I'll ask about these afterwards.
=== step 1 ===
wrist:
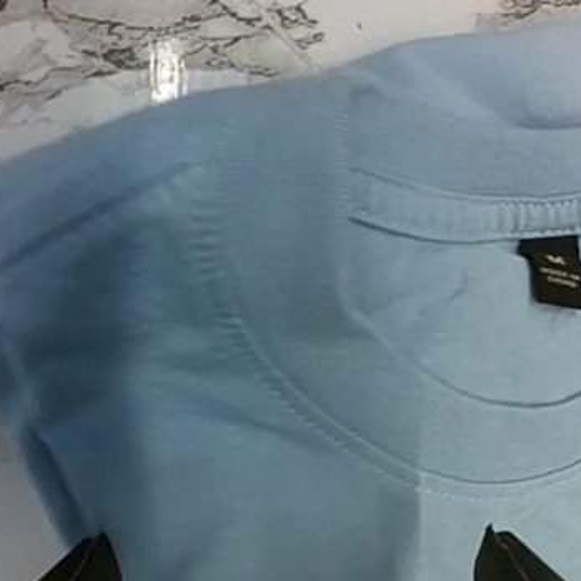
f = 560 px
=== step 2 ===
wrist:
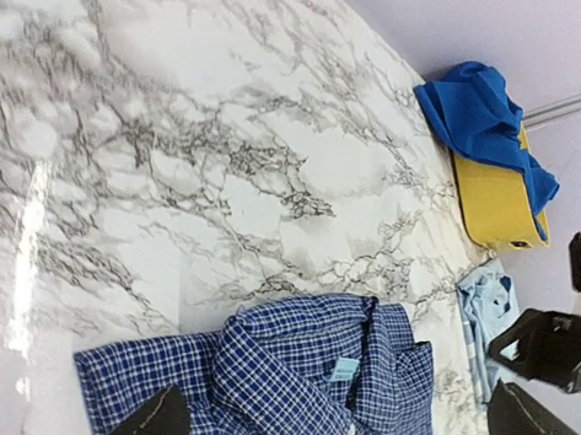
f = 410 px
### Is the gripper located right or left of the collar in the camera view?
Right

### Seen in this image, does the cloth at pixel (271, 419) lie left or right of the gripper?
Left

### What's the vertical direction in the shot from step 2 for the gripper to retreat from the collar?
Up

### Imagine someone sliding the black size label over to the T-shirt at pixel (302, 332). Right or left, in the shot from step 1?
Left

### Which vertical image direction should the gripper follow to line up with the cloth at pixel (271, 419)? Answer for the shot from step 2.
Down

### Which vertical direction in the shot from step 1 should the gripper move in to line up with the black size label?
Up

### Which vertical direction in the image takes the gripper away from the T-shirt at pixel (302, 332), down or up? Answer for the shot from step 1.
Down

